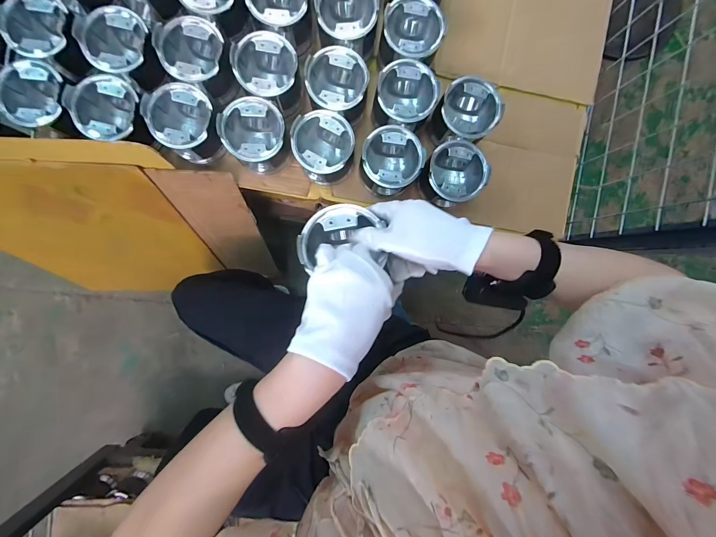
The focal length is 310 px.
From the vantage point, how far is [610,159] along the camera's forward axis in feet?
1.85

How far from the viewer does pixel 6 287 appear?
3.264ft

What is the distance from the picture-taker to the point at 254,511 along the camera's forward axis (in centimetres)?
56.9

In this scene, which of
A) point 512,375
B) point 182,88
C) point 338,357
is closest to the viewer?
point 512,375

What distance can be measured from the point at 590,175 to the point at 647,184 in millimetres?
132

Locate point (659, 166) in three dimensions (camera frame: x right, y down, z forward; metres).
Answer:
(0.461, -0.157, 0.470)

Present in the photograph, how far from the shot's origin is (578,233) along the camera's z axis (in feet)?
1.99

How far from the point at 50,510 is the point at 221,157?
93.5 cm

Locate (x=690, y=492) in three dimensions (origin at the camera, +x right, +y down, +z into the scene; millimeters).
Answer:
(145, 98, 134)

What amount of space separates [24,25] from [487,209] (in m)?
0.81

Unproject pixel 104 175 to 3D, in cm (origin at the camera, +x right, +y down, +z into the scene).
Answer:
(-43.5, -15.9, 52.6)

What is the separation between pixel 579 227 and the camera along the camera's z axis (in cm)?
60.6

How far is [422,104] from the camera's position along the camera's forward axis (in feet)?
1.77

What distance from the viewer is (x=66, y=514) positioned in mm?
794

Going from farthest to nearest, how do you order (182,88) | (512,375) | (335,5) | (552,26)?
(552,26), (335,5), (182,88), (512,375)

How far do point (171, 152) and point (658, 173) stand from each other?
79.0cm

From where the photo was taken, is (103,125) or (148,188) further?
(148,188)

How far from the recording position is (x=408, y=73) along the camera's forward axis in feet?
1.63

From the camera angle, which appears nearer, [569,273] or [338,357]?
[338,357]

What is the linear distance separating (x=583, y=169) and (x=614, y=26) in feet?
0.91

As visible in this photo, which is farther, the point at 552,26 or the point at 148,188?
the point at 552,26

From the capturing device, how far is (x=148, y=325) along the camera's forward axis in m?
1.08

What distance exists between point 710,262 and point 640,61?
1099 millimetres
